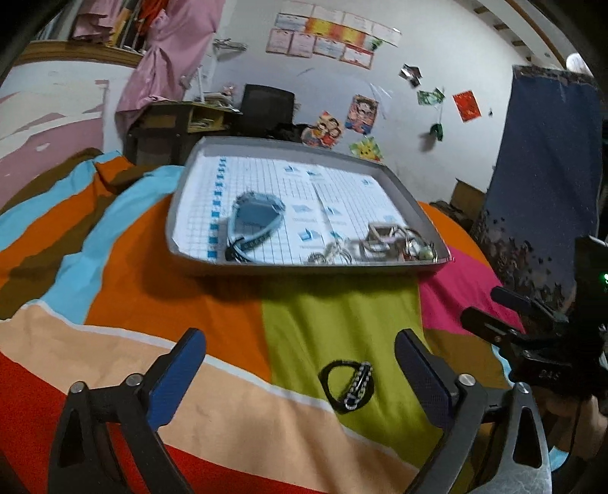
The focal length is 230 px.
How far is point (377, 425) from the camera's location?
16.6 cm

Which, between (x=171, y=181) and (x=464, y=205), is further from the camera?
(x=464, y=205)

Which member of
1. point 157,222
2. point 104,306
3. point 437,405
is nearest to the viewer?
point 437,405

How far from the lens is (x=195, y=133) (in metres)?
0.96

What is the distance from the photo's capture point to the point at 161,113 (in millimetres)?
758

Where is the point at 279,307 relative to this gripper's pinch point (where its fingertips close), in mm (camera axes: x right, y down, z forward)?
(-21, 8, 95)

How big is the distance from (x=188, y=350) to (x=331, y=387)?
5.57 inches

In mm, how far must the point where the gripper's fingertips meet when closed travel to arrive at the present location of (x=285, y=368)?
79

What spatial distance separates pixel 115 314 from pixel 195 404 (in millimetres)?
120

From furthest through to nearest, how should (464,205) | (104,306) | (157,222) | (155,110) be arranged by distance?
(464,205)
(155,110)
(157,222)
(104,306)

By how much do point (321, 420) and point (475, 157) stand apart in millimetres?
2881

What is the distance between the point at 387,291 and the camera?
0.27 meters

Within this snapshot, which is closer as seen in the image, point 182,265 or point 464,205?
point 182,265

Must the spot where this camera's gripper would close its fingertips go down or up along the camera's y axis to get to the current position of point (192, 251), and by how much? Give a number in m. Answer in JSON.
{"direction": "up", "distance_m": 0.047}

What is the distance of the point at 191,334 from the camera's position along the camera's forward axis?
96mm

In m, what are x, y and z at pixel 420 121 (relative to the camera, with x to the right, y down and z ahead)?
(1.158, -1.387, 1.730)

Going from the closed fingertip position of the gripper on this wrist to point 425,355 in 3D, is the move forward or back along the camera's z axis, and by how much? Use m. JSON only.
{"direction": "back", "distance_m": 0.051}

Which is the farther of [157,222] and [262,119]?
[262,119]

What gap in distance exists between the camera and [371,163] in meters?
0.41

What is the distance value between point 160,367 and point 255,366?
0.386 feet

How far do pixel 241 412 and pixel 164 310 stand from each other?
0.12 meters

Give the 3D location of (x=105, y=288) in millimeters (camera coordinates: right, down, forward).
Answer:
(-210, 26, 185)

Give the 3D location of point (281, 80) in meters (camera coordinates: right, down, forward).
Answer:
(-0.171, -1.611, 1.580)

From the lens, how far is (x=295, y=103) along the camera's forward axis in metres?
1.71

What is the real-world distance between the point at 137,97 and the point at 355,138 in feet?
5.85

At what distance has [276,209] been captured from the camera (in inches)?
9.37

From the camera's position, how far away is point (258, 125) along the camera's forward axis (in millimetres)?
1520
